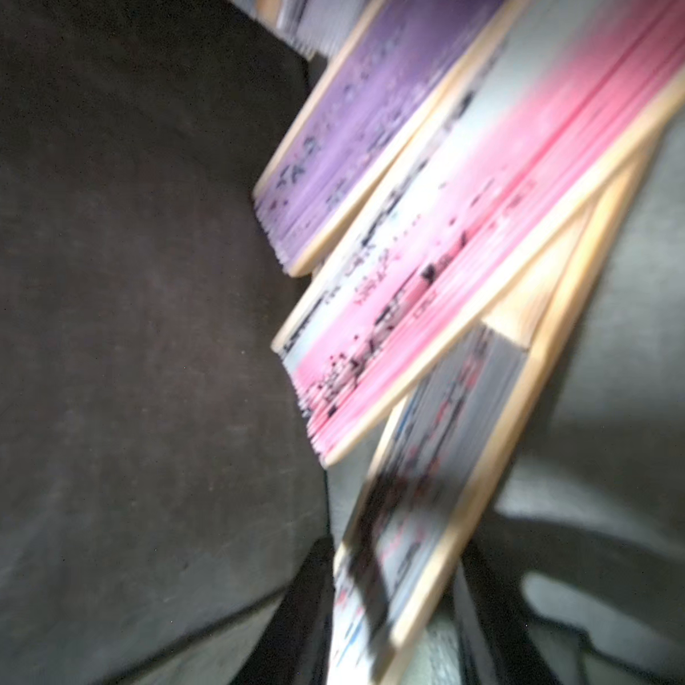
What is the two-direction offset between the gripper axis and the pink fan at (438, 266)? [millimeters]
Right by 9 mm / up by 66 mm
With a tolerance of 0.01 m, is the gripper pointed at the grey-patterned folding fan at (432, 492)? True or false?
False
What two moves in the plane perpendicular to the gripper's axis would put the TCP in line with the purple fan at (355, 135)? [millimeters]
Left by 9 mm / up by 87 mm
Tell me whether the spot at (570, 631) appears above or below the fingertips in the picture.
Below
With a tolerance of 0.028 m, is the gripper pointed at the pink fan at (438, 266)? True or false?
False
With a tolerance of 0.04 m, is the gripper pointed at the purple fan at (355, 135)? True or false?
False
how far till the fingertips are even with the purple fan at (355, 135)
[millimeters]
39 mm
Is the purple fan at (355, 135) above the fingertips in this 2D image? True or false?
True
